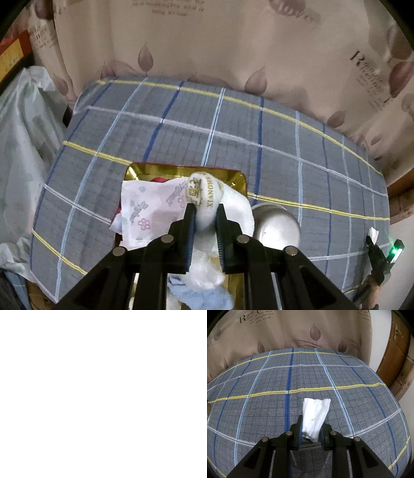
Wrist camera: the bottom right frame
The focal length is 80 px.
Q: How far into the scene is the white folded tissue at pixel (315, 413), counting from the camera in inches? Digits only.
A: 4.3
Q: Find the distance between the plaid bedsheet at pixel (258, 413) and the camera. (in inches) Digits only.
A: 5.0
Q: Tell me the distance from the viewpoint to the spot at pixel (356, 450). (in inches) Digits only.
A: 2.0
